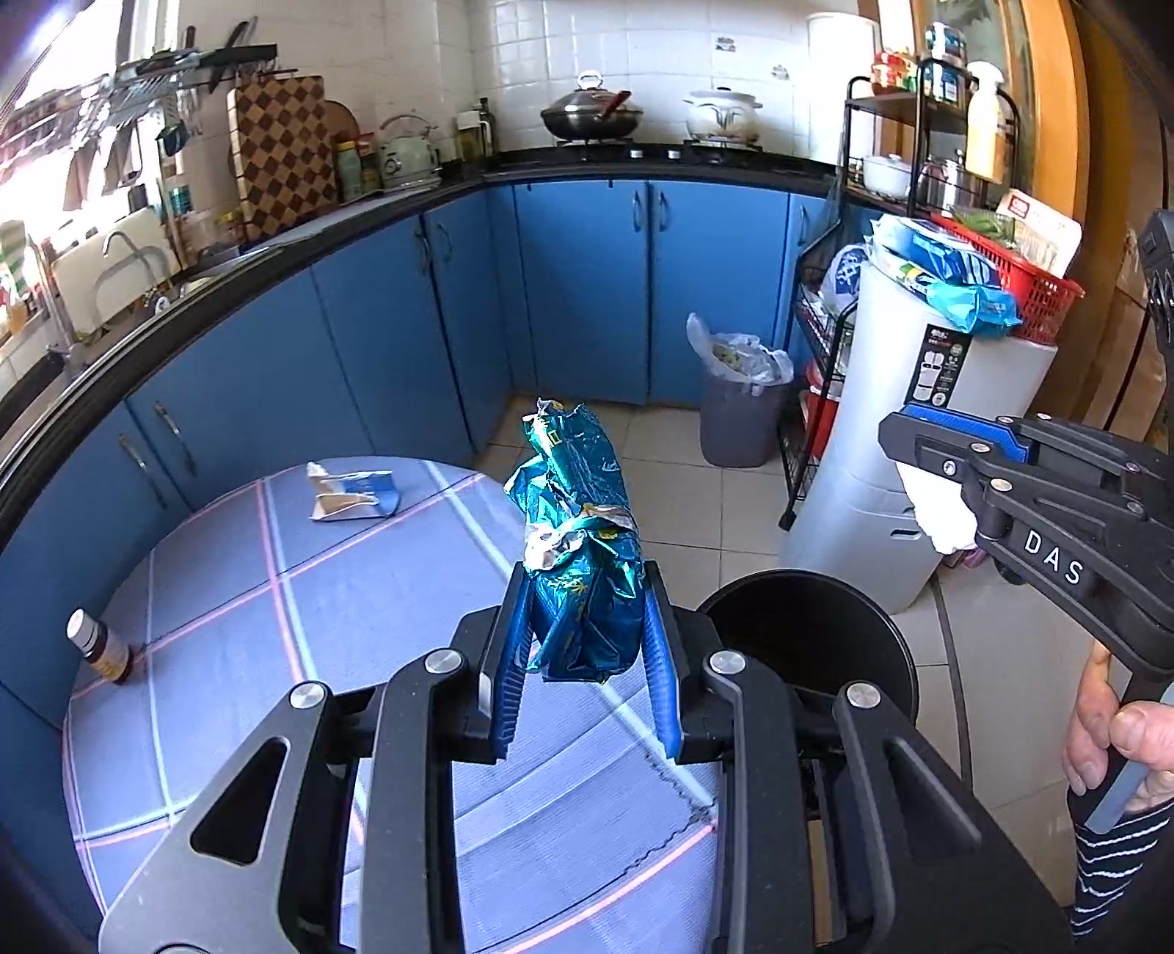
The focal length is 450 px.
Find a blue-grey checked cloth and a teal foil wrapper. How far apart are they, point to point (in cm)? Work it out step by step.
Blue-grey checked cloth: at (585, 839), depth: about 17.6 cm
Teal foil wrapper: at (585, 564), depth: about 10.5 cm
Offset in the image plane: about 16.7 cm
Depth offset = 17.6 - 10.5 = 7.1 cm
Straight-line distance = sqrt(offset in the image plane^2 + depth offset^2) = sqrt(16.7^2 + 7.1^2) = 18.1 cm
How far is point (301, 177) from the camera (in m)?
0.809
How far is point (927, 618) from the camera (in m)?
0.826
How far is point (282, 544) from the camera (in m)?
0.331
